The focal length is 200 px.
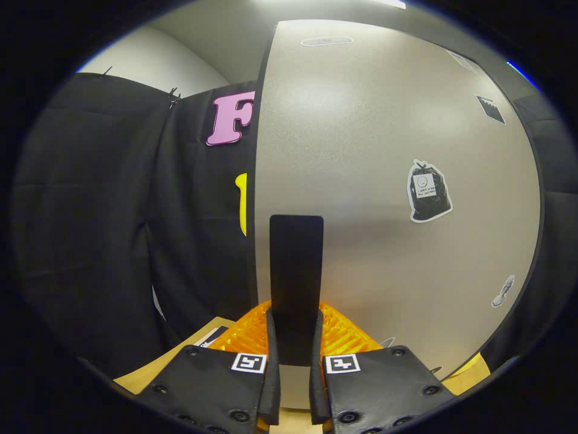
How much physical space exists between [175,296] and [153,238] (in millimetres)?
346

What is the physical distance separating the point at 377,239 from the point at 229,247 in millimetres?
758

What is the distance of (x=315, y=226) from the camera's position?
108mm

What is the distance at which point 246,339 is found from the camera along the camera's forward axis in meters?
0.082

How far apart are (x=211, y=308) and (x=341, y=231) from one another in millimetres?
910

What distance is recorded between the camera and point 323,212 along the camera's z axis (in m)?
0.133

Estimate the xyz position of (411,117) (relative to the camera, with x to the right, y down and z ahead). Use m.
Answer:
(0.102, -0.096, 0.116)

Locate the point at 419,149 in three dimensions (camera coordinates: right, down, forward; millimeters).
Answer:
(103, -62, 117)

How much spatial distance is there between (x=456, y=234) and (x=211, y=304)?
0.956 meters

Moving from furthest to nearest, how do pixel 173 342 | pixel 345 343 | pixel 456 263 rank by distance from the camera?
pixel 173 342 → pixel 456 263 → pixel 345 343

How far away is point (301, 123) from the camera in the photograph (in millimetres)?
132

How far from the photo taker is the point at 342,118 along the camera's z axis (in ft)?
0.416

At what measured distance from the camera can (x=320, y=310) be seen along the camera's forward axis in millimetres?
116

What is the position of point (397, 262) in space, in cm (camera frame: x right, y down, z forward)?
(8.3, 3.9, 12.7)

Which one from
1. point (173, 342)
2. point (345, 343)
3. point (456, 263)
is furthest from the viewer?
point (173, 342)

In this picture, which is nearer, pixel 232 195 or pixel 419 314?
pixel 419 314

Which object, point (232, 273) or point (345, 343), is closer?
point (345, 343)

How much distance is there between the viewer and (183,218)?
31.16 inches

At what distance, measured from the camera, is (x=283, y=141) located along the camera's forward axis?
0.444 feet

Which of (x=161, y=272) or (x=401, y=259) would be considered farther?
(x=161, y=272)

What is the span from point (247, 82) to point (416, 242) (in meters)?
1.140

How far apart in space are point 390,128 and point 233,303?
3.005ft

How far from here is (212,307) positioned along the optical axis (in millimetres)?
777
